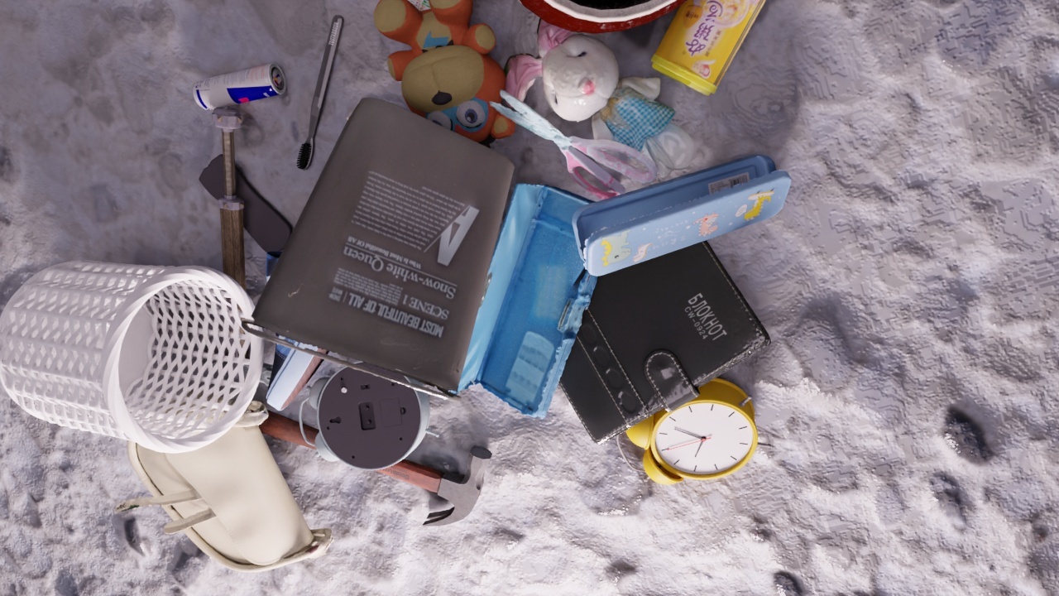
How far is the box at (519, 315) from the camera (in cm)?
75.4
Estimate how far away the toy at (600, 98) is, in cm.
71.2
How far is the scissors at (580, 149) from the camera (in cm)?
71.1
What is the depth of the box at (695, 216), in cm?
71.2
